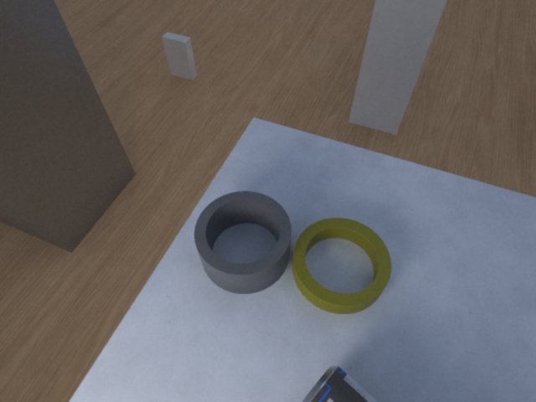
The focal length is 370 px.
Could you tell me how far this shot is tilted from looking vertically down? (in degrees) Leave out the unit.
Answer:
36
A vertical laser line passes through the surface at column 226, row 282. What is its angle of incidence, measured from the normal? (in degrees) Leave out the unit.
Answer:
90
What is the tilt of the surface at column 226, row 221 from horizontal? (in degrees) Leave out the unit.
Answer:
90
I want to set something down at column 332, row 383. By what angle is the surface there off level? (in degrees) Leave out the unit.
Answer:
24
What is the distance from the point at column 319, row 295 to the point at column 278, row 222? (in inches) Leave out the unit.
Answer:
3.3
